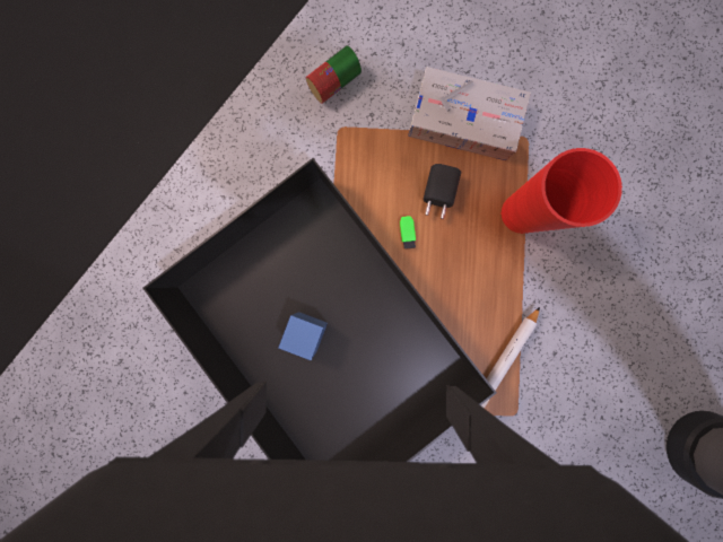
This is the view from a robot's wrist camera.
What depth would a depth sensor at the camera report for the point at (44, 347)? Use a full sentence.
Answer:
The estimated depth of the point at (44, 347) from the camera is 36.0 cm.
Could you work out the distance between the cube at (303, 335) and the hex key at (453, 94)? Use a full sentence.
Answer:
Measured point to point, the cube at (303, 335) and the hex key at (453, 94) are 32.4 cm apart.
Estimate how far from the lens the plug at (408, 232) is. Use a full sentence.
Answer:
Along the camera's viewing axis, the plug at (408, 232) is 35.0 cm out.
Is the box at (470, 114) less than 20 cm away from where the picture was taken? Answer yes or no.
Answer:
no
